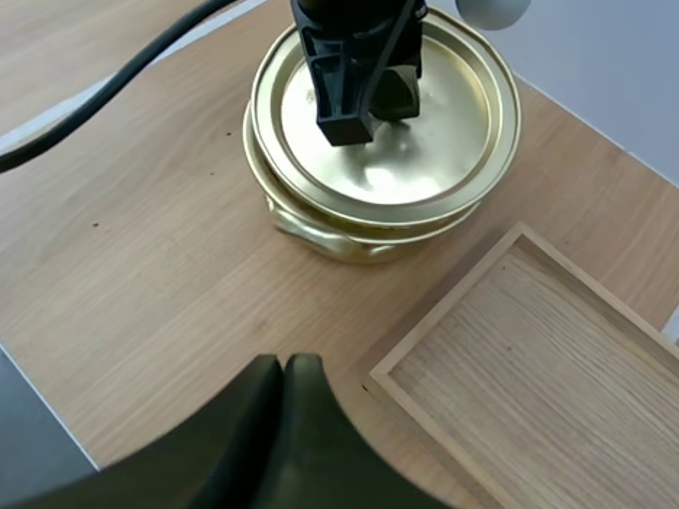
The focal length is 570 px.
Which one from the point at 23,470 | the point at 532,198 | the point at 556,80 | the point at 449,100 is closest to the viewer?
the point at 449,100

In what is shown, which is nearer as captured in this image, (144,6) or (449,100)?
(449,100)

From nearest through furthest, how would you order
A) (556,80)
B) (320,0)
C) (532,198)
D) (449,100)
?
(320,0) < (449,100) < (532,198) < (556,80)

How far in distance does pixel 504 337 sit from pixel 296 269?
5.78 inches

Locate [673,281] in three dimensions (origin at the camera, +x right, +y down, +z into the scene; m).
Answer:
(0.250, 0.020, 0.415)

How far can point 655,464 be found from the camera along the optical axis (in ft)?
1.126

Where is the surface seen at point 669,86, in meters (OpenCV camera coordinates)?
(0.248, -0.127, 0.410)

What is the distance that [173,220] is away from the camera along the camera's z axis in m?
0.399

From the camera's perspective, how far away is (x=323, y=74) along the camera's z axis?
0.810ft

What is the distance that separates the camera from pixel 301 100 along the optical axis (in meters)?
0.353

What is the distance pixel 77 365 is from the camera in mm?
347

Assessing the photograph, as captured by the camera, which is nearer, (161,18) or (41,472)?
(161,18)

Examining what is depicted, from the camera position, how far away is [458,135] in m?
0.349

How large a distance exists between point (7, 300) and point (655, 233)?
46.6cm

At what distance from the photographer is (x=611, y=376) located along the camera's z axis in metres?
0.366

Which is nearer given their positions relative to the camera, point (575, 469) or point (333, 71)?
point (333, 71)

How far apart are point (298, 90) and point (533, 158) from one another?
213mm

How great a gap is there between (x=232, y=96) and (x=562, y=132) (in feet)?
0.922

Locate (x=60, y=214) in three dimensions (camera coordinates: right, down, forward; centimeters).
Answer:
(-19.4, -2.8, 39.3)

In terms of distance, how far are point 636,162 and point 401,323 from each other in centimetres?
25.8

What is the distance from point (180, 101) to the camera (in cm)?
45.0

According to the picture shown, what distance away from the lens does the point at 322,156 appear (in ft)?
1.097

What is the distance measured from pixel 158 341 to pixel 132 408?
0.138 feet
